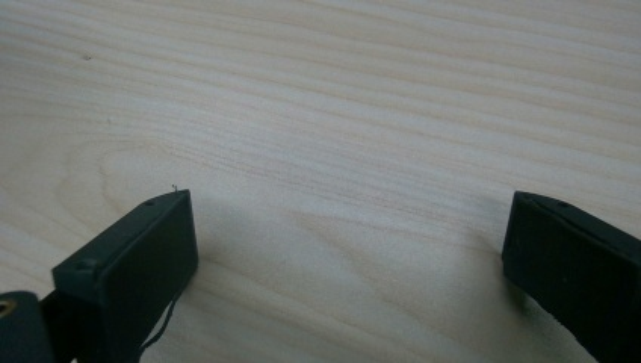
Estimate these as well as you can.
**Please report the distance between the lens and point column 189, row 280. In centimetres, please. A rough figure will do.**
10

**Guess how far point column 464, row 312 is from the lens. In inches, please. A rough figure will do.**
4

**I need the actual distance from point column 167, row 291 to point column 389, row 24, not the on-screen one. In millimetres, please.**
137

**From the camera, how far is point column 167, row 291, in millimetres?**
72

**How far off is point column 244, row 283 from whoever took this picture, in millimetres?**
96

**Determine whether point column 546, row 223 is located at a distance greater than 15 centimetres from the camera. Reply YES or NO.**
NO

